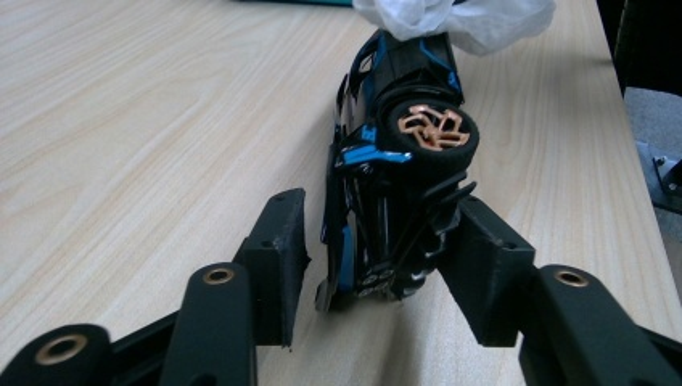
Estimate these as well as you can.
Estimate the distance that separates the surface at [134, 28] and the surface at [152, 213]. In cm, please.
16.7 cm
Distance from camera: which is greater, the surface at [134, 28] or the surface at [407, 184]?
the surface at [134, 28]
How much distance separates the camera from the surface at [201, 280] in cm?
6.3 cm
